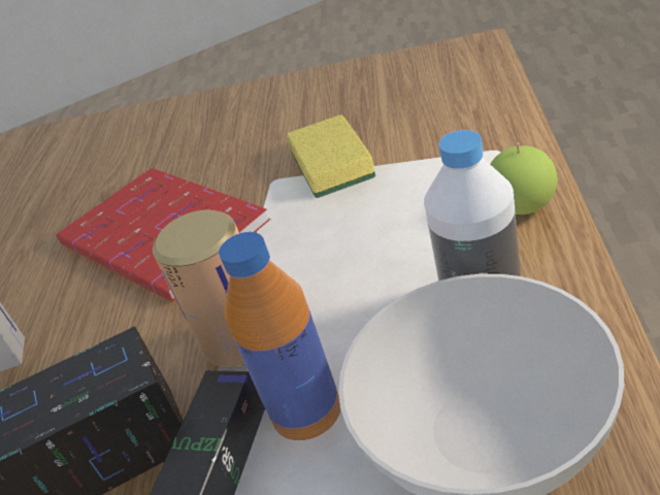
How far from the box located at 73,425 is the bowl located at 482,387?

Approximately 29.0 cm.

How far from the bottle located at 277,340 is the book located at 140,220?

Approximately 37.8 cm.

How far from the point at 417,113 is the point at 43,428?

Approximately 55.2 cm.

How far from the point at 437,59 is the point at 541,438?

Approximately 61.4 cm.

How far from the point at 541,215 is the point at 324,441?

Approximately 30.2 cm.

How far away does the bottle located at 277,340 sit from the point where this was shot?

Approximately 49.4 cm.

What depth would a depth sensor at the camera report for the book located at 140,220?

Approximately 82.0 cm.

